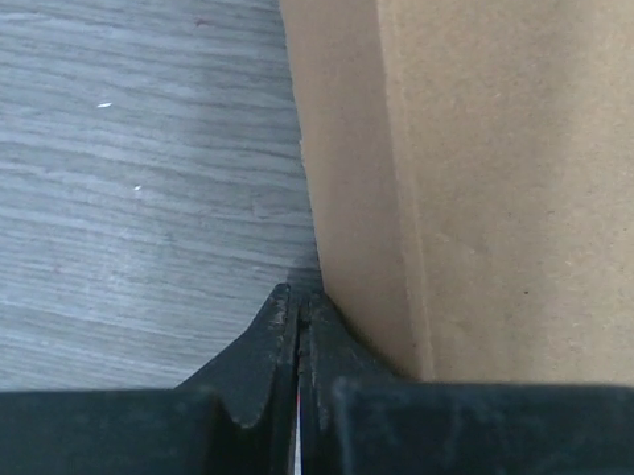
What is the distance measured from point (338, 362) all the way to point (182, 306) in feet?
0.235

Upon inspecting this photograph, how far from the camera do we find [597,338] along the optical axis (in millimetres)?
145

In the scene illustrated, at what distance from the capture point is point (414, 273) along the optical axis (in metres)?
0.143

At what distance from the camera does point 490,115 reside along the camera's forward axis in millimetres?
132

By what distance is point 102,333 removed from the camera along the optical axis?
15.7cm

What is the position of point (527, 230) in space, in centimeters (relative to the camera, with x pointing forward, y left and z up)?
(13.9, -5.1, 0.2)

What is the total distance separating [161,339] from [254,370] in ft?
0.244

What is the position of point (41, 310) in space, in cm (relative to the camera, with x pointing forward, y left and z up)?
(15.6, 7.7, -2.0)

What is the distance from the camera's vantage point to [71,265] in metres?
0.153

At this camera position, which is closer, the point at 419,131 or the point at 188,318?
the point at 419,131

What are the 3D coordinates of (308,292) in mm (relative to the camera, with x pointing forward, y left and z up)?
(141, 2, -13)

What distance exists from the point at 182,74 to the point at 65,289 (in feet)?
0.220

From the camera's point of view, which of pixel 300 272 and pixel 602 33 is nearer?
pixel 602 33

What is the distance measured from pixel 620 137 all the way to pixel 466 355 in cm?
6.4

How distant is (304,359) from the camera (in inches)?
4.00

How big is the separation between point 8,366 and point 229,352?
0.098 meters

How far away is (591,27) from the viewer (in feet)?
0.414

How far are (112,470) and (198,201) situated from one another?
12.0cm

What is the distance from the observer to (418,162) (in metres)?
0.136

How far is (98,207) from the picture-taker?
14.8 centimetres

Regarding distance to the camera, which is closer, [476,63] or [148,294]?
[476,63]
